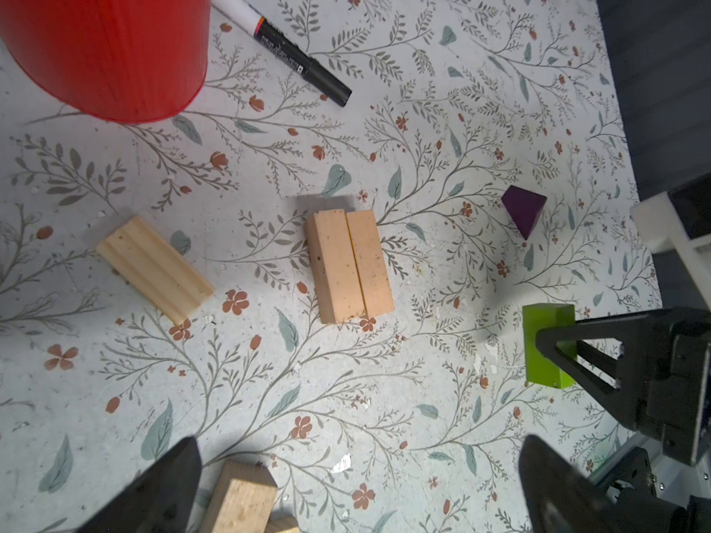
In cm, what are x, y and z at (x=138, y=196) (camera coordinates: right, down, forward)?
(-13.6, -4.1, 20.4)

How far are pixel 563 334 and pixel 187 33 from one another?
0.301 m

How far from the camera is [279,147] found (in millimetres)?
252

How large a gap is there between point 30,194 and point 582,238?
55.3 centimetres

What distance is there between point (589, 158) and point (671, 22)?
25.2 centimetres

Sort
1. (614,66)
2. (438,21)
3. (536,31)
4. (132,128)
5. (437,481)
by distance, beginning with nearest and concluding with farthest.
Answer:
(132,128), (437,481), (438,21), (536,31), (614,66)

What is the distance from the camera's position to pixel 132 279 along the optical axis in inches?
7.29

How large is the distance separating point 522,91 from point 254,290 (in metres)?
0.408

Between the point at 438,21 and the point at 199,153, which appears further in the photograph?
the point at 438,21

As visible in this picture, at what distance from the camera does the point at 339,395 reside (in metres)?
0.249

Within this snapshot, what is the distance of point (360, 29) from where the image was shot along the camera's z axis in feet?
0.997

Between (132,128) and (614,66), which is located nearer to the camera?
(132,128)

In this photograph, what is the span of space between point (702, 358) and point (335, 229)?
0.216 meters

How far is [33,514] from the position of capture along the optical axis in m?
0.165

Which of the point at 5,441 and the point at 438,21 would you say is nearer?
the point at 5,441

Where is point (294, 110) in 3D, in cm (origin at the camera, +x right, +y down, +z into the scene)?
(-4.9, -11.7, 26.2)

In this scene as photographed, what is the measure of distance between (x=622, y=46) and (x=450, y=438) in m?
0.670

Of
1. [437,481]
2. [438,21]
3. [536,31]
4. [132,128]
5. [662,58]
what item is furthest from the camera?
[662,58]

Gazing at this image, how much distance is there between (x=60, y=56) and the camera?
15.6 cm

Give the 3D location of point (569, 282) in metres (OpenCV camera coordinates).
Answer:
(0.274, 0.020, 0.410)

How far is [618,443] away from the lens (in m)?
0.416

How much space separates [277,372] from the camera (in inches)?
9.04

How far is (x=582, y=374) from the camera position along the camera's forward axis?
0.750 feet
